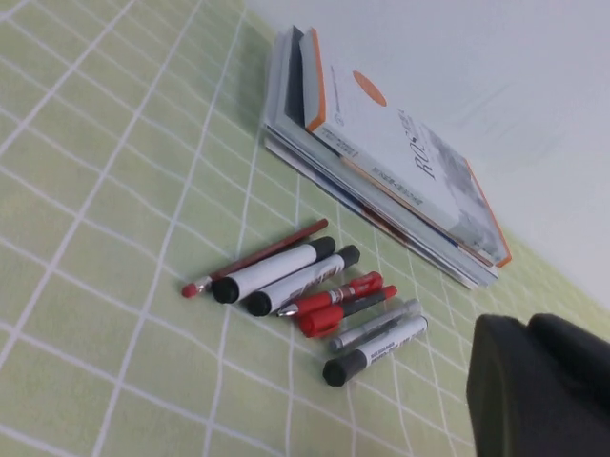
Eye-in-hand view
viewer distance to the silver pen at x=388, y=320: 44 cm
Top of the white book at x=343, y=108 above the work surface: 6 cm
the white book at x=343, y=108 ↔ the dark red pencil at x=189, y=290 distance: 27 cm
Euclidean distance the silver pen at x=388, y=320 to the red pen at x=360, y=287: 3 cm
